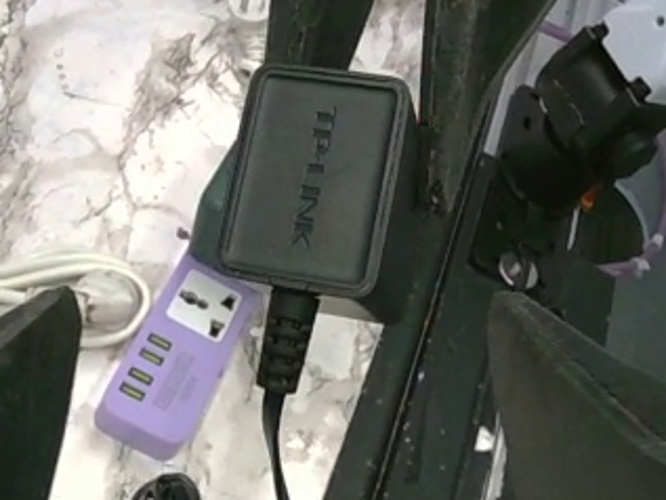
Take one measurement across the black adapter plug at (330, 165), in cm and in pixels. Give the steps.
Actual size ≈ 3.4 cm
Edges: (309, 292), (347, 72)
Size in pixels = √((347 − 309)² + (292 − 72)²) = 223 px
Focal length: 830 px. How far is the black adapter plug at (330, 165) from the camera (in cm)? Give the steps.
Depth = focal length × actual size / size in pixels = 830 × 3.4 / 223 = 12.7 cm
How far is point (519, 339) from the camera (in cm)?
12.6
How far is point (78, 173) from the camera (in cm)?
51.2
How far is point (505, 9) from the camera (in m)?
0.17
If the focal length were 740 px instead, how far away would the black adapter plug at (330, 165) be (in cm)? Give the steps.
Depth = focal length × actual size / size in pixels = 740 × 3.4 / 223 = 11.3 cm
